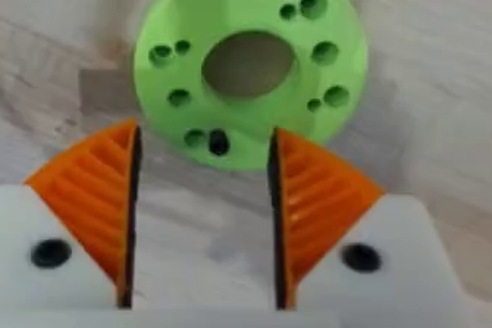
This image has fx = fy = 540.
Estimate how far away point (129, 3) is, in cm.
21.3
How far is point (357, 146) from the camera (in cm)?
24.2
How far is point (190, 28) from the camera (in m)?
0.196
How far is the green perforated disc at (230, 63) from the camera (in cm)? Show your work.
Real size ≈ 8.7 cm
Endpoints: (141, 102), (354, 11)
Size in the image = √((354 − 141)² + (102 − 11)²) = 232 px
Depth = focal length × real size / size in the image = 540 × 8.7 / 232 = 20.2 cm
